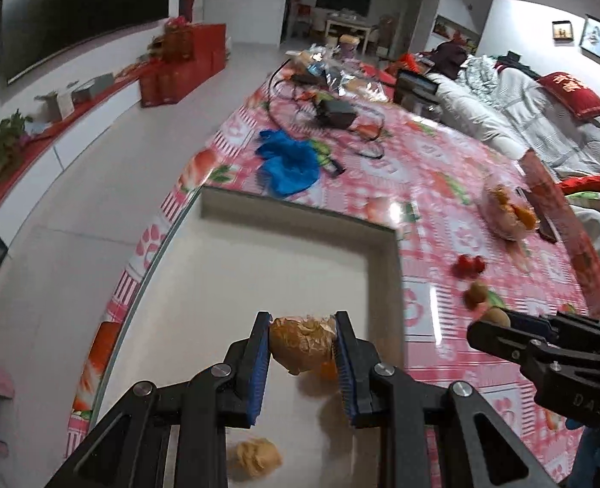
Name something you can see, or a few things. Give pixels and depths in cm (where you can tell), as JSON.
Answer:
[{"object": "white tray", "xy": [265, 262], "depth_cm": 24.8}, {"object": "sofa", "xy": [535, 103]}]

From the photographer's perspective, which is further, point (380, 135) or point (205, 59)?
point (205, 59)

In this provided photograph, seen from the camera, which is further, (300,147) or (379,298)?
(300,147)

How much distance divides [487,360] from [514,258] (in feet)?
0.667

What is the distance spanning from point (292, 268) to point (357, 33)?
595.6 centimetres

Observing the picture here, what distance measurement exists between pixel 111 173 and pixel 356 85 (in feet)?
4.055

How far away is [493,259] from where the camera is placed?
0.994 ft

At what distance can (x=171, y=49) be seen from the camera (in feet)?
5.222

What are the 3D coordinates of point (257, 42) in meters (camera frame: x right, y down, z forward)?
(-0.691, -3.305, 3.350)

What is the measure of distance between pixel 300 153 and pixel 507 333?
1.005ft

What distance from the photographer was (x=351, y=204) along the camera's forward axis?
32.1 centimetres

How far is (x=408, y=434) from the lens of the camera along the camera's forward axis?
0.154ft

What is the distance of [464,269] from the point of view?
0.270m

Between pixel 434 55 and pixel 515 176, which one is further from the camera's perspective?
pixel 434 55

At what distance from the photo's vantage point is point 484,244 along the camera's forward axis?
0.318 m

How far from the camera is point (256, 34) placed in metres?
3.238

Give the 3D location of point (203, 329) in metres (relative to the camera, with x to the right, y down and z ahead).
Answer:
(-0.079, 0.069, 0.197)

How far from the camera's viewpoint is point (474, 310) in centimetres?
24.6
